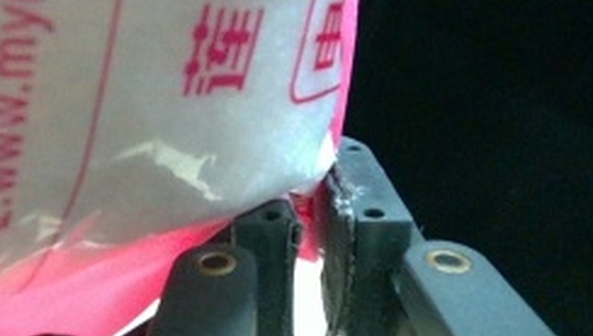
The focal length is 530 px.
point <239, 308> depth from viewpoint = 2.5 inches.
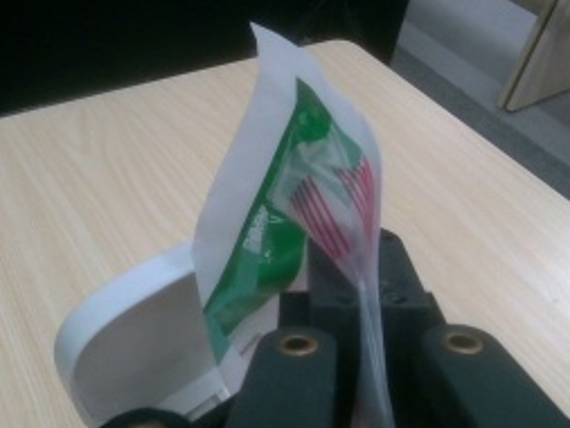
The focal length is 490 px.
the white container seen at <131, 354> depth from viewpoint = 5.8 inches.
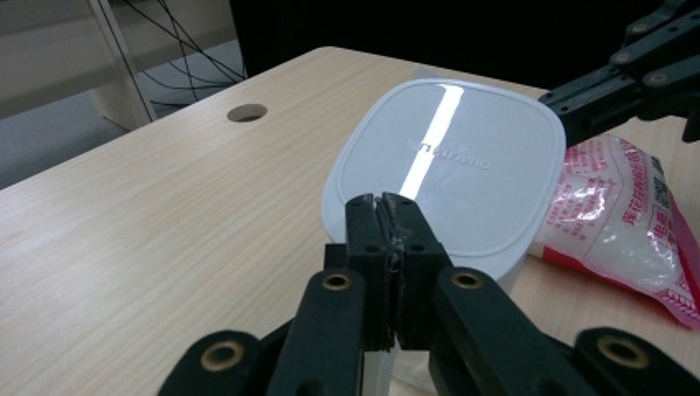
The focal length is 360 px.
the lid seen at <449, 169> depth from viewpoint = 4.7 inches.
